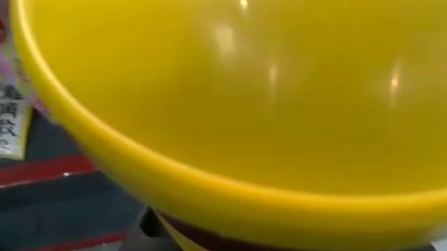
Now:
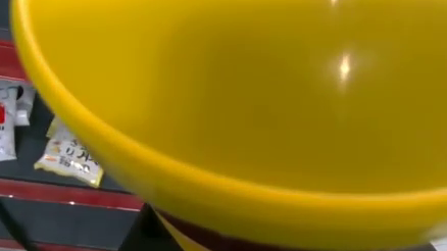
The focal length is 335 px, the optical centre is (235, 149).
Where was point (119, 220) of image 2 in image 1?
[89, 204]
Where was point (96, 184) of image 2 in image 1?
[19, 155]
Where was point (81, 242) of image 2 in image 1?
[55, 237]
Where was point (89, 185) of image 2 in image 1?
[11, 159]
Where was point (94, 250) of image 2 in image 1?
[72, 241]
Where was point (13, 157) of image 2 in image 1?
out of view
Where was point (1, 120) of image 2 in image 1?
out of view
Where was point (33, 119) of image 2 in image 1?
out of view
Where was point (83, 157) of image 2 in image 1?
out of view
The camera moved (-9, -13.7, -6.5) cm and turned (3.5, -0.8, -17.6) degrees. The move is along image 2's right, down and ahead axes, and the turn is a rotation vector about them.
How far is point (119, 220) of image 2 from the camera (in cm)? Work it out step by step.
Match in image 1: (89, 204)
Lens distortion: small
Without the rotation = (89, 204) rotated by (-3.5, 0.8, 17.6) degrees = (80, 178)
Disparity in y = 178 - 220 = -42 px
Pixels from centre = 178 - 149 = 29 px
Depth = (focal length × move down - pixels from centre × move ahead) / disparity = (335 × (-13.7) - 29 × (-6.5)) / (-42) = (-4589.5 - (-188.5)) / (-42) = -4401 / (-42) = 104.8 cm
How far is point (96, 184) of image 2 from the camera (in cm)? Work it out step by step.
Match in image 1: (19, 155)
Lens distortion: small
Without the rotation = (19, 155) rotated by (-3.5, 0.8, 17.6) degrees = (31, 111)
Disparity in y = 111 - 184 = -73 px
Pixels from centre = 111 - 149 = -38 px
Depth = (focal length × move down - pixels from centre × move ahead) / disparity = (335 × (-13.7) - (-38) × (-6.5)) / (-73) = (-4589.5 - 247) / (-73) = -4836.5 / (-73) = 66.3 cm
